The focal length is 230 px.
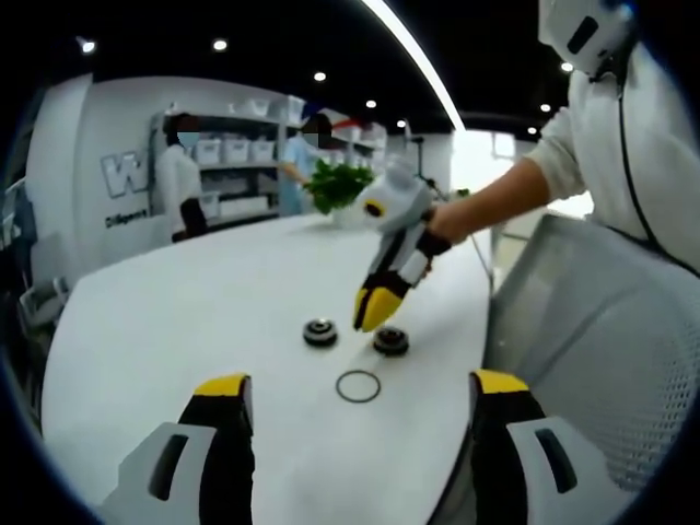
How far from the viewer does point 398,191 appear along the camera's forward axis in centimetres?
24.1

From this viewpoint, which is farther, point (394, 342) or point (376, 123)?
point (376, 123)

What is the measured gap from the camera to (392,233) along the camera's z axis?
0.959 ft

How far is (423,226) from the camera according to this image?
24.2cm

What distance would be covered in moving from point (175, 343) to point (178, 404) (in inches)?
4.62

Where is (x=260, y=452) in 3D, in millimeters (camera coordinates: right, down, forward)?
(-76, 146, 130)

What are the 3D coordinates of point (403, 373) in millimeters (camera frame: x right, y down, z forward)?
(50, 112, 227)

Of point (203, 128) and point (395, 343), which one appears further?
point (203, 128)

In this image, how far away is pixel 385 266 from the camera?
0.28m

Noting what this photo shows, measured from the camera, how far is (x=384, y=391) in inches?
8.05

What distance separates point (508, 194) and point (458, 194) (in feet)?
14.30

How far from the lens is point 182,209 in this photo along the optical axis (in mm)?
1114

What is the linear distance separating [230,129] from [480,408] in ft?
9.78

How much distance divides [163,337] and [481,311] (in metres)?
0.51

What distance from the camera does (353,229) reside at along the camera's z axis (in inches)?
39.13

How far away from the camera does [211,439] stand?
1.88 inches

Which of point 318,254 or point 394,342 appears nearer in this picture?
point 394,342
